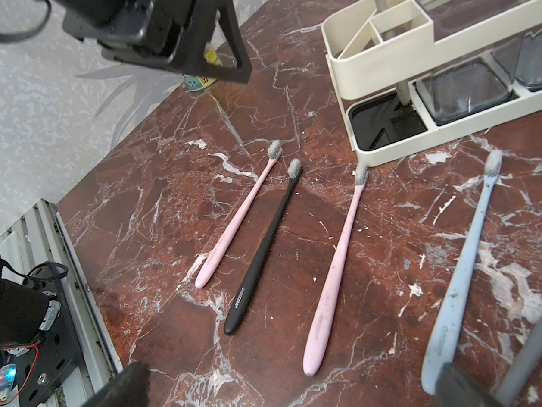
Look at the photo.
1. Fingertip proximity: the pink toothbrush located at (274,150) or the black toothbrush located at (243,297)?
the black toothbrush
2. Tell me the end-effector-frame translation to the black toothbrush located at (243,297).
left 1.7 inches / down 4.0 inches / forward 5.7 inches
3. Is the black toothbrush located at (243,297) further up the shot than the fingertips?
yes
